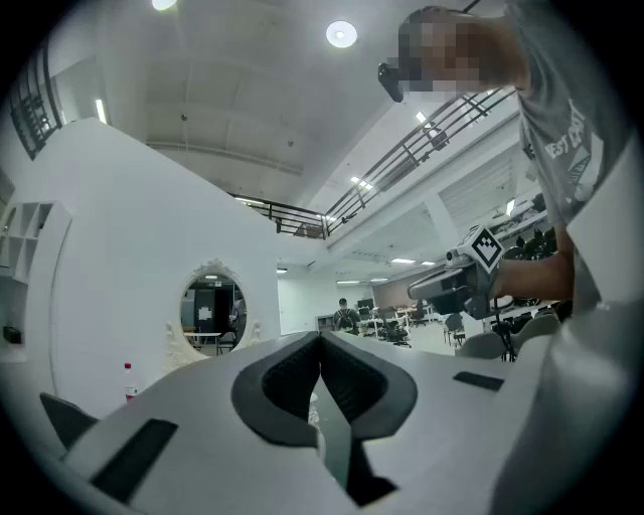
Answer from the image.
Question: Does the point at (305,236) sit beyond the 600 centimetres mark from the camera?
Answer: no

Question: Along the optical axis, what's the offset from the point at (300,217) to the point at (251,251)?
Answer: -251 centimetres

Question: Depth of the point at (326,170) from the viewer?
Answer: 422 centimetres

